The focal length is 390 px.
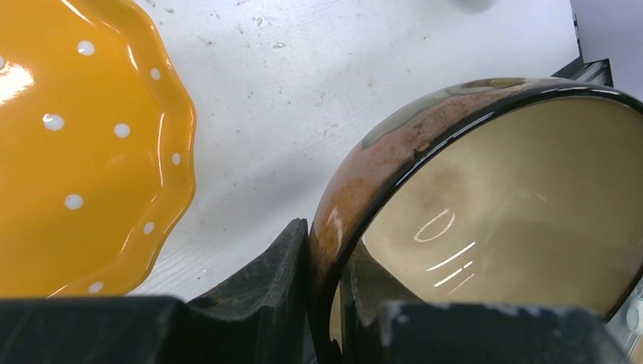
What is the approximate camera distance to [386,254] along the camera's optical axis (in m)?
0.162

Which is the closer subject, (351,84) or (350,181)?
(350,181)

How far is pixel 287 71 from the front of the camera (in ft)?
1.051

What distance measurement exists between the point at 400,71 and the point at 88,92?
0.278 metres

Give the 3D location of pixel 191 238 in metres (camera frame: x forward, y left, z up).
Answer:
(0.283, 0.092, -0.040)

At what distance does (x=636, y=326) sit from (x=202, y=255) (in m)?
0.870

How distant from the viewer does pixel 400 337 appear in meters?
0.032

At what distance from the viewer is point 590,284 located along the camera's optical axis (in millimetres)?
154

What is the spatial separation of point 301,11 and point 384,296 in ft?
0.979

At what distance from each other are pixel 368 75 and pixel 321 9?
2.83 inches

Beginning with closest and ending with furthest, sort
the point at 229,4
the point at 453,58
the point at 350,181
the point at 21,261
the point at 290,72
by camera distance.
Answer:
the point at 350,181
the point at 21,261
the point at 229,4
the point at 290,72
the point at 453,58

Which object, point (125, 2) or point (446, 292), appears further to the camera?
point (125, 2)

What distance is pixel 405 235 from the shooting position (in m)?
0.163

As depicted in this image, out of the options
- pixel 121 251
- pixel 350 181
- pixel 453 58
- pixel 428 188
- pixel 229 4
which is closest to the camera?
pixel 350 181

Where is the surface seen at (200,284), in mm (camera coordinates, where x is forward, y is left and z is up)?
(287, 88, -74)

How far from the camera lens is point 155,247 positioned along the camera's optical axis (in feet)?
0.711

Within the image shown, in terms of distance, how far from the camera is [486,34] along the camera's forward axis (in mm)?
462

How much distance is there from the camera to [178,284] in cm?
27.9

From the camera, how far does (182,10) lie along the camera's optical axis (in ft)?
0.903

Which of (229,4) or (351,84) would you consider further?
(351,84)

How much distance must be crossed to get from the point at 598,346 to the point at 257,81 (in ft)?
0.984

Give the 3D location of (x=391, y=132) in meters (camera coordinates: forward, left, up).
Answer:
(0.106, -0.019, 0.013)

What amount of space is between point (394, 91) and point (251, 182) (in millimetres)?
173
